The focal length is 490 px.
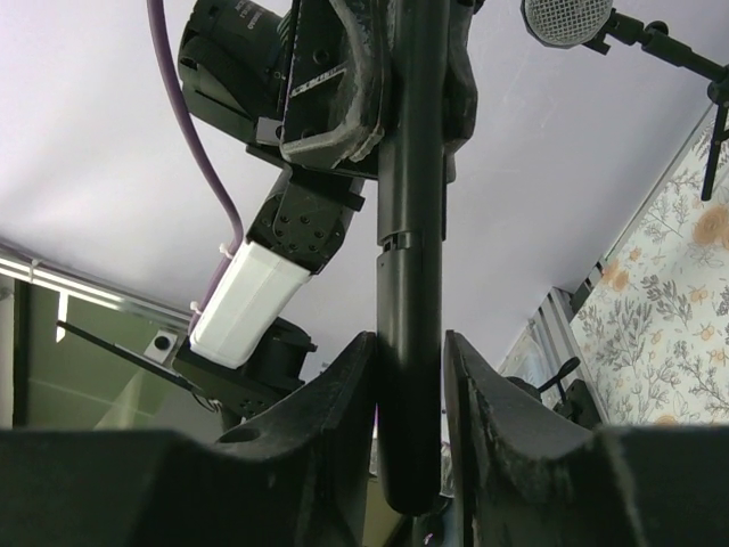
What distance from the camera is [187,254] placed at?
0.83 metres

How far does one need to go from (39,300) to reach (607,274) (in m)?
2.94

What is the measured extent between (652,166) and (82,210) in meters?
0.86

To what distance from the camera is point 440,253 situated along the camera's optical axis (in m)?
0.12

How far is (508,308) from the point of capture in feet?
2.68

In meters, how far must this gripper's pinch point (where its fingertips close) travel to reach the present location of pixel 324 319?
0.72

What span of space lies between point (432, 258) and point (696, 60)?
45.5 centimetres

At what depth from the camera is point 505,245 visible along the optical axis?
2.490 feet

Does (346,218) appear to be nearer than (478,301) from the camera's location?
Yes

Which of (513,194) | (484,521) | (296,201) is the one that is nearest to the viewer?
(484,521)

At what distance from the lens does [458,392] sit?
4.16 inches

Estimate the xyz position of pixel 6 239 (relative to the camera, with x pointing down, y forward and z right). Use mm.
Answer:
(-55, 864, -583)

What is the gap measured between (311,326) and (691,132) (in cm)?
64.4

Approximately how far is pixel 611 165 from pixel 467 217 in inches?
8.59

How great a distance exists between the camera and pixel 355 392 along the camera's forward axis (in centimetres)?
9.9

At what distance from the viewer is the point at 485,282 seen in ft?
2.61

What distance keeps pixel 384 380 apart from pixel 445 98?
0.07 m

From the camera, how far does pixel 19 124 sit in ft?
2.49

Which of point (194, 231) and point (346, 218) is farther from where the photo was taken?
point (194, 231)

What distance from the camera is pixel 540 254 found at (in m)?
0.76

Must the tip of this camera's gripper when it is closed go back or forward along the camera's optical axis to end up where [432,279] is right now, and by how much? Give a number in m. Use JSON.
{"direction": "back", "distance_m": 0.030}

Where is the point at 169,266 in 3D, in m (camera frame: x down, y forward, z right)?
(-0.012, 0.848, -0.320)

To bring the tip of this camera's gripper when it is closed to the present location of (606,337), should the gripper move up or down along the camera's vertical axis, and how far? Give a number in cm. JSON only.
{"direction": "down", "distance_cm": 6.1}

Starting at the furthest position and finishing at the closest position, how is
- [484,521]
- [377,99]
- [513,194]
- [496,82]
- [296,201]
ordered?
[513,194] > [496,82] > [296,201] > [377,99] > [484,521]

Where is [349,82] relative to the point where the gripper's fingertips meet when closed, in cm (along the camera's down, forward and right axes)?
(-7.7, 0.1, -1.9)

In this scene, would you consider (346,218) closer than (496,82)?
Yes

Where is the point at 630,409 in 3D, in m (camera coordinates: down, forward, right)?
(0.146, 0.499, 0.286)
